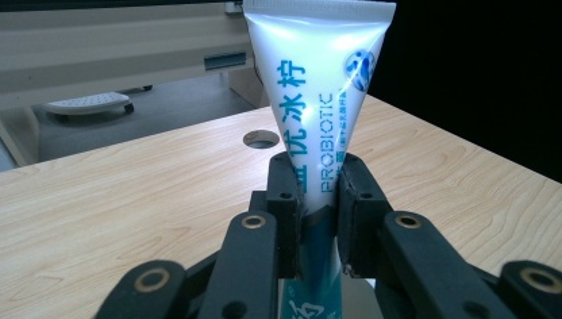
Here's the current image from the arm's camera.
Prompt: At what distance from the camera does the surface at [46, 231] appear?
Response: 263 mm.

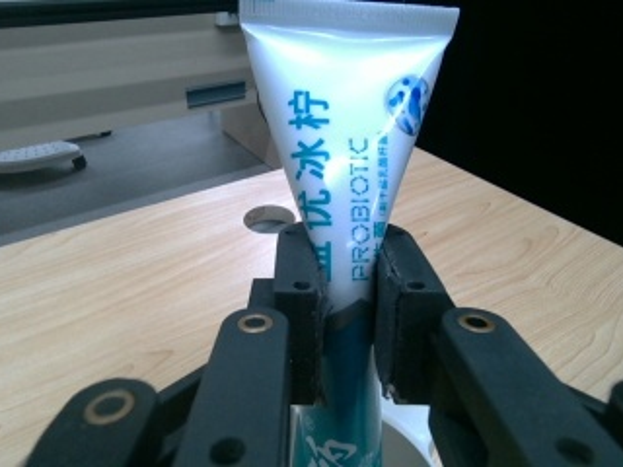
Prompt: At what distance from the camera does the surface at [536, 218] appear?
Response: 425 mm.

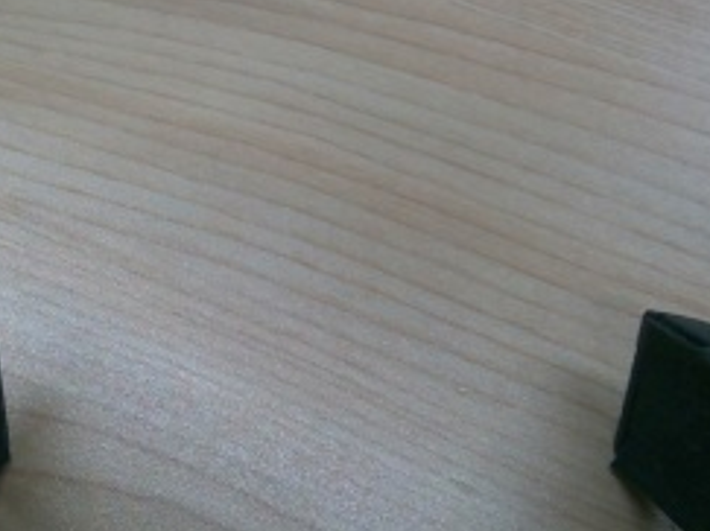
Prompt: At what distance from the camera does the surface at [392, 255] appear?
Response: 112 mm.

